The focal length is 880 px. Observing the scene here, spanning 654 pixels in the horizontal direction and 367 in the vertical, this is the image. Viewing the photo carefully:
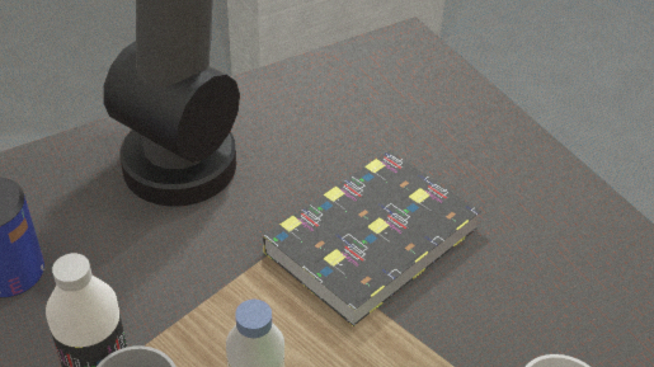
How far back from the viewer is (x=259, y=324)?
0.71 m

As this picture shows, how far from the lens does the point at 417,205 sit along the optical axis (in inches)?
37.96

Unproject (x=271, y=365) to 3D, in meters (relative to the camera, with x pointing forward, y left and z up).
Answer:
(0.734, 0.047, -0.151)

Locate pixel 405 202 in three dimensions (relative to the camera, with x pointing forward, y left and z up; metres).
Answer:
(0.966, -0.084, -0.021)

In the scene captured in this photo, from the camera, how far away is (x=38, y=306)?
0.88 metres

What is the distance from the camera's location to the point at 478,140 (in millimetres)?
1084

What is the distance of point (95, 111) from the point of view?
2.25 metres

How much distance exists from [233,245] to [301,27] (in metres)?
1.22

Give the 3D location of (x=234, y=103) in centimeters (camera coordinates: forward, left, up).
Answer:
(96.7, 10.2, 8.8)

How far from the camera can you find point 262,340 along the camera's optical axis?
72.3 centimetres

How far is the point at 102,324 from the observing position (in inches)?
28.50

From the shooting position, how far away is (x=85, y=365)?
0.75 m

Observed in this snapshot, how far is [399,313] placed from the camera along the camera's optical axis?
0.89m
